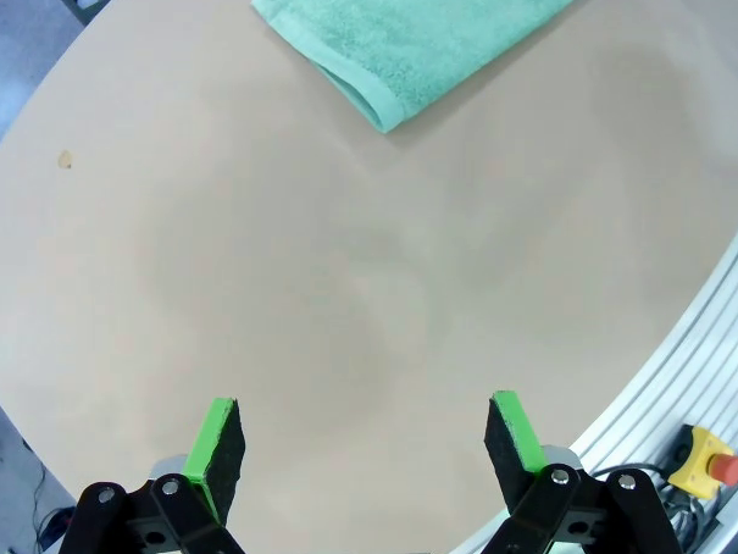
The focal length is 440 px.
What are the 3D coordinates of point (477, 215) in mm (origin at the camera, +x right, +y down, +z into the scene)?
(81, -46, 321)

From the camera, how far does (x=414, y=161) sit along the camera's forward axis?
0.321 metres

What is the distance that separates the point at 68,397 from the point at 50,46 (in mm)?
1564

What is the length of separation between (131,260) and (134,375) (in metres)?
0.096

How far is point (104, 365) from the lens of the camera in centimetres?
33.2

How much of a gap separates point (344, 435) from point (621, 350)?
0.235m

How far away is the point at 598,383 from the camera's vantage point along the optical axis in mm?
322

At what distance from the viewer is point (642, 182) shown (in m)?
0.317

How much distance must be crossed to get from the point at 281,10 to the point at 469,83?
167 mm

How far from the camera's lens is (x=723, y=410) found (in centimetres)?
45.5

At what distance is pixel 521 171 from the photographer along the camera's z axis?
0.319 meters

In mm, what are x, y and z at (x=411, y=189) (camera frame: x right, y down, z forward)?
(31, -64, 322)

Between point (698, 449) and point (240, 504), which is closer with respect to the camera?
point (240, 504)

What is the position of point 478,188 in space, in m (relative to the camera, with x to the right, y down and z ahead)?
(0.082, -0.066, 0.321)

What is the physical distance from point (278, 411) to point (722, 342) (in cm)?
55.5

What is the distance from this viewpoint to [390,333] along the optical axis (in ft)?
1.067

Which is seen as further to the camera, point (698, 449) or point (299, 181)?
point (698, 449)

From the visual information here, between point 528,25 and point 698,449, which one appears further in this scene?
point 698,449

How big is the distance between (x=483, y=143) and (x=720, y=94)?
0.273m

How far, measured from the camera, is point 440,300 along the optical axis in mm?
324

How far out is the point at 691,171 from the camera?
1.034 feet
